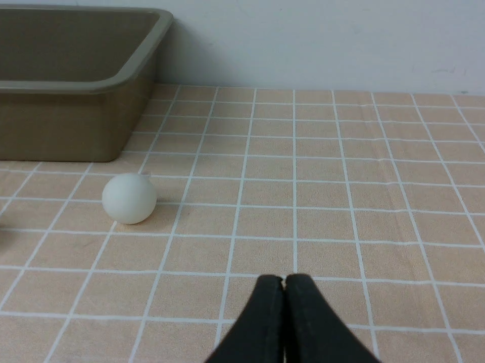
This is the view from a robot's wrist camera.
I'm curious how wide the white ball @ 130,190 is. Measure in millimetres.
39 millimetres
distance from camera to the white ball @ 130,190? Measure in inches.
13.5 inches
